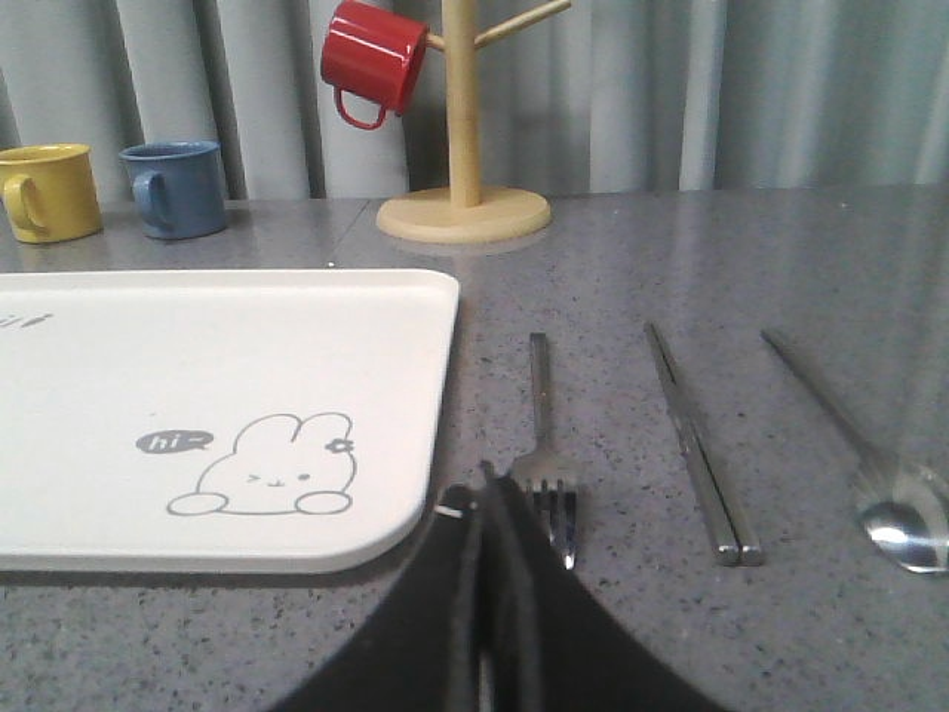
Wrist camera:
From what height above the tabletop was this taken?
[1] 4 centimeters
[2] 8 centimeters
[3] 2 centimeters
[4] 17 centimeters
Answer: 4
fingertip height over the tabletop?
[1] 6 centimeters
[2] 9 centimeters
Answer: 2
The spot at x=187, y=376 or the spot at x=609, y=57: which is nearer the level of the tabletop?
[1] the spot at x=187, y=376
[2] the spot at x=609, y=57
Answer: 1
